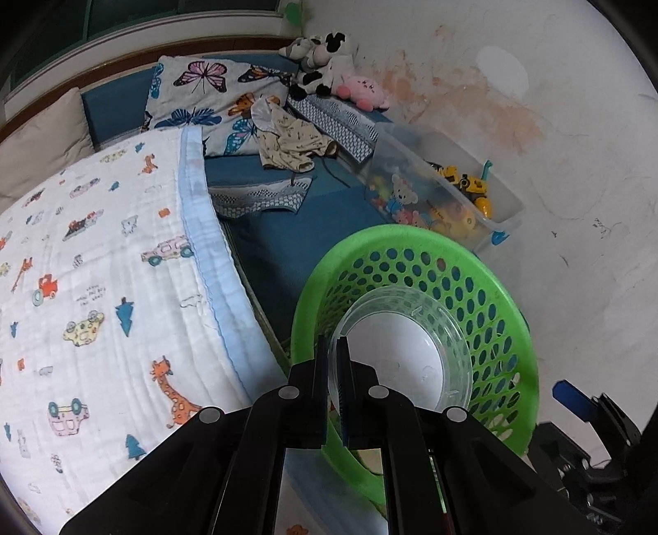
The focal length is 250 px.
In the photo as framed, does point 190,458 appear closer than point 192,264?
Yes

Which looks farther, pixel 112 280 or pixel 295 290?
pixel 295 290

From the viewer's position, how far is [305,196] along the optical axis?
716mm

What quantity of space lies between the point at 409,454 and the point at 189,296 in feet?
0.57

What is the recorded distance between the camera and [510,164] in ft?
1.83

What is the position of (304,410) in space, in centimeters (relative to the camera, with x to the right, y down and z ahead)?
(-0.7, 4.1, 7.1)

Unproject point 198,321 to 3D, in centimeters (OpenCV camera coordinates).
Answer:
(-9.1, 2.9, 16.0)

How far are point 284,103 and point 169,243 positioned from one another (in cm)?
100.6

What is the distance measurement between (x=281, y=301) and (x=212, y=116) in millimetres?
759

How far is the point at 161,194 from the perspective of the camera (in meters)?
0.22

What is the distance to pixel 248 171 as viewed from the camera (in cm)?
75.0

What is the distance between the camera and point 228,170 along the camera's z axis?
2.420 ft

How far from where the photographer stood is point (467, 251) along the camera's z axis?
0.871 ft

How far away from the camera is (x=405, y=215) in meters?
0.66

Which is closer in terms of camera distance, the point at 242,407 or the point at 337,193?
the point at 242,407

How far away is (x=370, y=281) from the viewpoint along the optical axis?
0.29 m

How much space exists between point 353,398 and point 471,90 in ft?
3.00

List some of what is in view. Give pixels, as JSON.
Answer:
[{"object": "patterned blanket", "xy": [103, 287]}, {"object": "clear plastic bowl", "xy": [405, 350]}]
